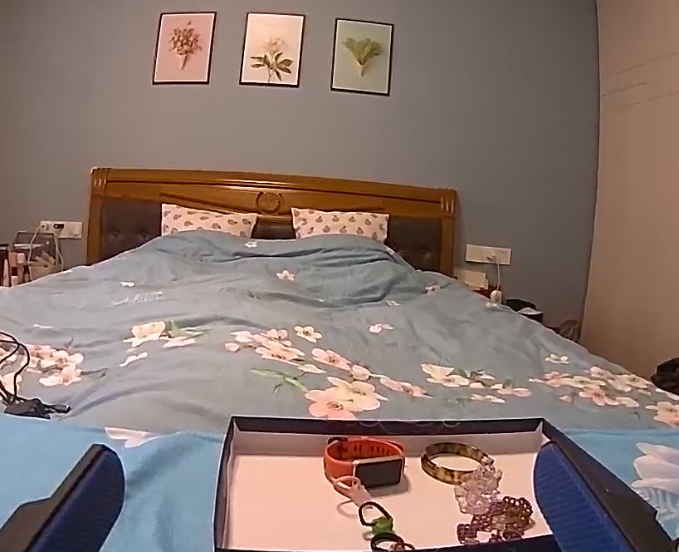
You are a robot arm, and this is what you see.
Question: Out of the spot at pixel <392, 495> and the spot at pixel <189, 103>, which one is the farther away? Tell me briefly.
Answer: The spot at pixel <189, 103>, I'd say.

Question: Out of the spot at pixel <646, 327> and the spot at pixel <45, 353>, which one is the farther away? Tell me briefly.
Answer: The spot at pixel <646, 327>, I'd say.

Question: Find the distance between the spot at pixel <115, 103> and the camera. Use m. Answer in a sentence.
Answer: The spot at pixel <115, 103> sits about 2.32 m away.

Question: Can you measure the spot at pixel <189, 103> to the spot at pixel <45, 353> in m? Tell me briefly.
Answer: Roughly 1.79 m in a straight line.

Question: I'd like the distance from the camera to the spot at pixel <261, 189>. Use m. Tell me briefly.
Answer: 2.37 m or so.

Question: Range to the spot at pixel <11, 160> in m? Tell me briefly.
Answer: Depth: 2.29 m.

